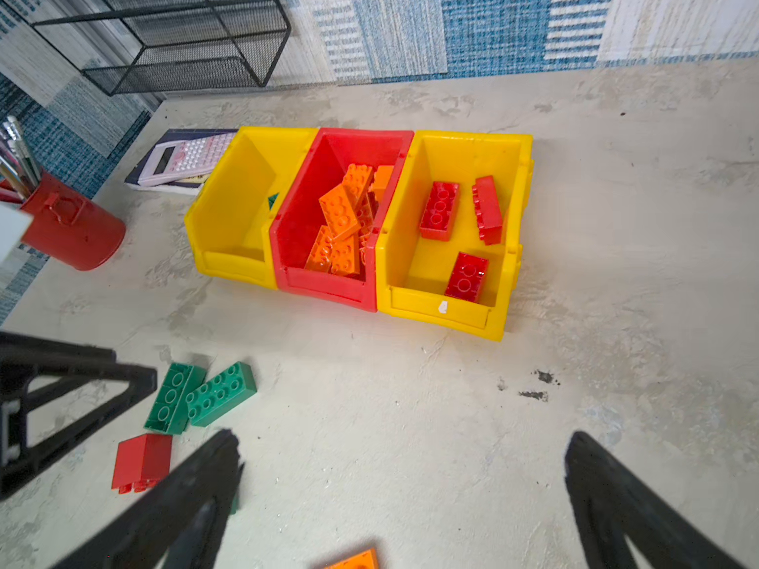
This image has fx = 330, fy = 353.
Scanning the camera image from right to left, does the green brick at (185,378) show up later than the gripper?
Yes.
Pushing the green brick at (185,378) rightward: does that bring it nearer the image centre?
Yes.
